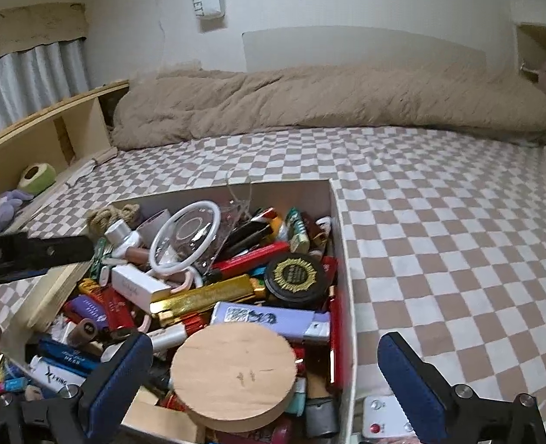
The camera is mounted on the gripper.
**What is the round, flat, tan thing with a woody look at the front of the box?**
A round wooden-looking disc.

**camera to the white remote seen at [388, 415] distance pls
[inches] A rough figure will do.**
6 inches

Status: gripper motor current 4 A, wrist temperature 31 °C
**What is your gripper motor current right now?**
4 A

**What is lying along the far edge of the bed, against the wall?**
It is a rumpled beige blanket.

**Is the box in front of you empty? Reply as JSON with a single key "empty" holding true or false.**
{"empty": false}

